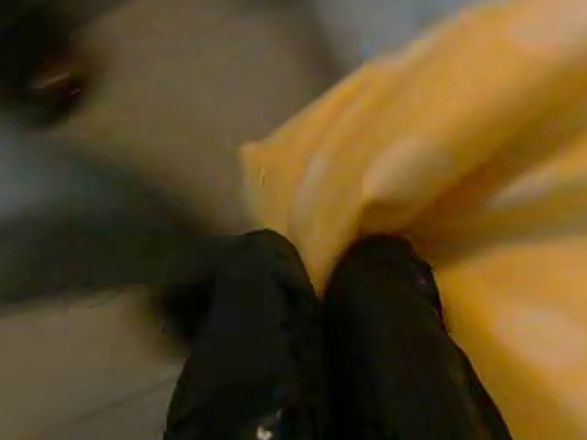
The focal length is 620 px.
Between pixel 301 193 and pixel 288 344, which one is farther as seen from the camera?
pixel 301 193

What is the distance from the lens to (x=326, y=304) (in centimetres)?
7.6

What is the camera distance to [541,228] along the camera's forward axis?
8.8 centimetres

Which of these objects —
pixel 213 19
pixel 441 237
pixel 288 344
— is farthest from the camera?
pixel 213 19

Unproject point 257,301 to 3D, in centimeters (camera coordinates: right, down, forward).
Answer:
(-0.4, 0.9, 6.8)

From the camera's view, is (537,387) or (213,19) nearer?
(537,387)

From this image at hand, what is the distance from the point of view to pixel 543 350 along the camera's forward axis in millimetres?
84

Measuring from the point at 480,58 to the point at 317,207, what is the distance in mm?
29

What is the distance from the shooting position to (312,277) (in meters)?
0.08

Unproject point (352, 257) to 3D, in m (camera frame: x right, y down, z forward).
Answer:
(0.007, 0.005, 0.079)

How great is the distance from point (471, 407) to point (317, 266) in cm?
2.5

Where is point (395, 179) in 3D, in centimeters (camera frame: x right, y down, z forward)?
(1.3, -0.5, 8.0)

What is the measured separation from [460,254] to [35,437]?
0.89 m

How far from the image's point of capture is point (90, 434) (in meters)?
0.83

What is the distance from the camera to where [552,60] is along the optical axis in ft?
0.26

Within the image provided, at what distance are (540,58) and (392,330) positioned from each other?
0.134 ft

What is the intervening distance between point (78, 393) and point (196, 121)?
0.41 m

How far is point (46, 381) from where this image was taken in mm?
857

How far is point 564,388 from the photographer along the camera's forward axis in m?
0.08

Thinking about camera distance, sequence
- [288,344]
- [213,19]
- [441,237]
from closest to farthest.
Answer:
[288,344]
[441,237]
[213,19]

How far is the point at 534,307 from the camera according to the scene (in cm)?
8.7
